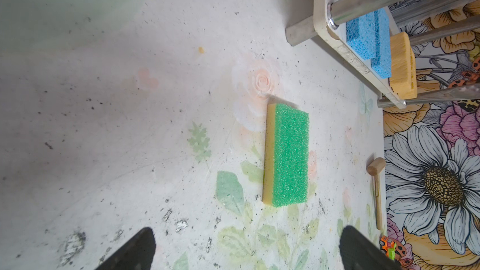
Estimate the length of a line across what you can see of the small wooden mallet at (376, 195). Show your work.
Physical span: about 17.2 cm
Edges: (376, 158), (376, 223)
Span in pixels = 223 - 158 = 65 px
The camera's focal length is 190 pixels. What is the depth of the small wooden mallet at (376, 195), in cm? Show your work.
Distance = focal length * physical span / span in pixels = 190 * 17.2 / 65 = 50.3 cm
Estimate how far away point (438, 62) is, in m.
0.586
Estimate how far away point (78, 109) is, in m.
0.124
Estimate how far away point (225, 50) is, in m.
0.206
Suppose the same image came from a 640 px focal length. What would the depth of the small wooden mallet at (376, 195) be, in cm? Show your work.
Distance = focal length * physical span / span in pixels = 640 * 17.2 / 65 = 169.4 cm
